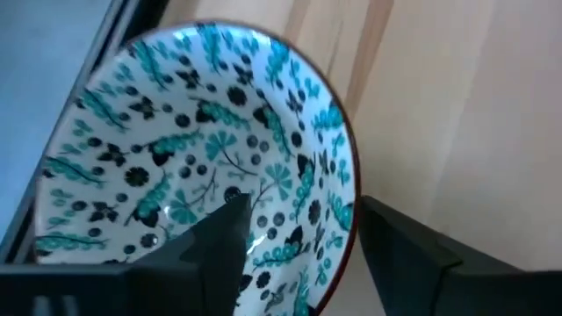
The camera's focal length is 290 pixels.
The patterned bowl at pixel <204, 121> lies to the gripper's left.
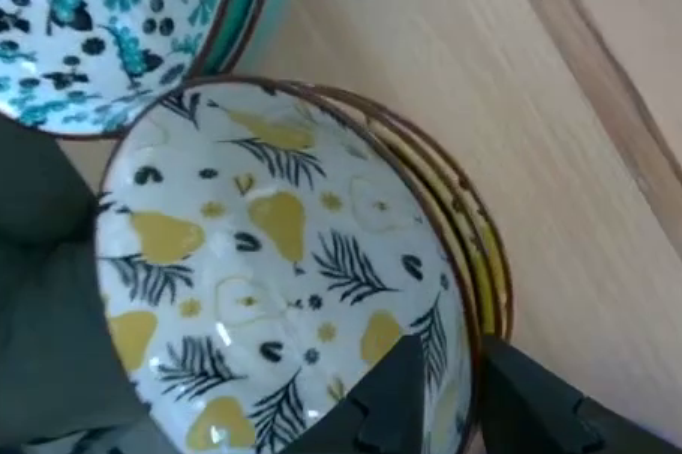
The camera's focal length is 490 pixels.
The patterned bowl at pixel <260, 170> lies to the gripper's left.
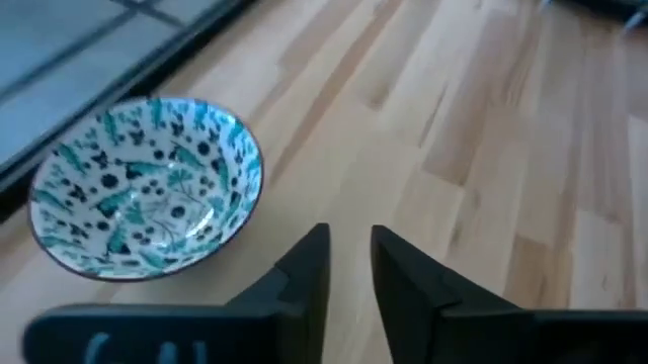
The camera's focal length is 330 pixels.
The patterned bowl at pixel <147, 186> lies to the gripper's left.
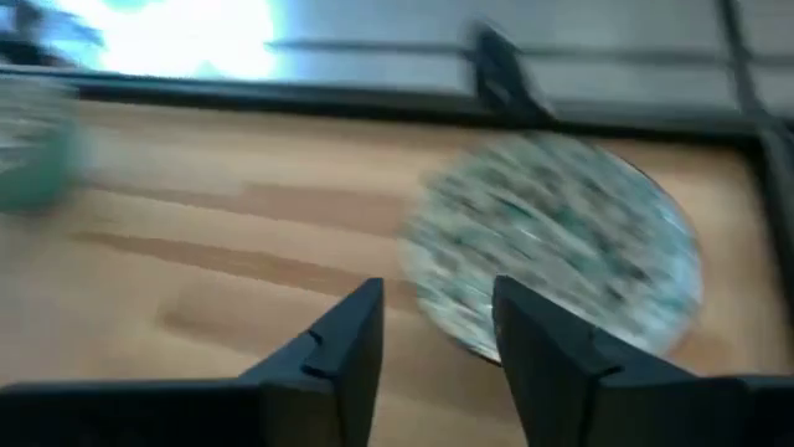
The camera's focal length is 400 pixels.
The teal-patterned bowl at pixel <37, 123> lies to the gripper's left.
